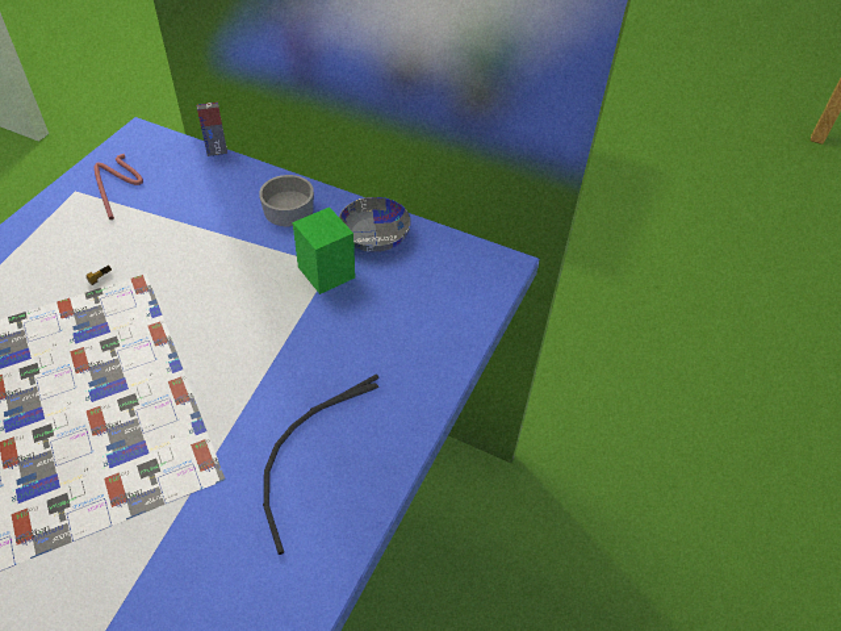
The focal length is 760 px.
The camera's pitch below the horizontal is 49 deg.
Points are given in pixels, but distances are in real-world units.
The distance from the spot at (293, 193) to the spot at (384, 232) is 5.3 inches.
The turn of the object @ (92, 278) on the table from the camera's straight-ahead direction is 40 deg.
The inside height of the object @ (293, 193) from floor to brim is 0.9 inches.
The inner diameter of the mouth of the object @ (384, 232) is 3.4 inches.
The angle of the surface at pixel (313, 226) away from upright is 90 deg.
